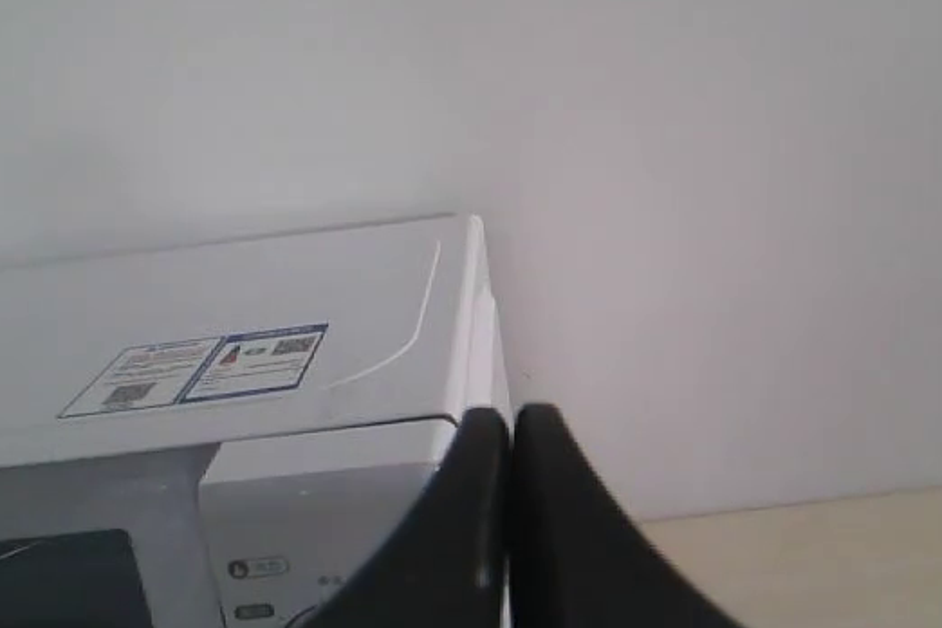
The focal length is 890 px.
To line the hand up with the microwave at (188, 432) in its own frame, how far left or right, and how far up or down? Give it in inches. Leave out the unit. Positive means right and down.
(-4.4, 4.0)
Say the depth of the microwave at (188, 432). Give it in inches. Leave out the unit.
12.2
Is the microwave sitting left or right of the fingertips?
left
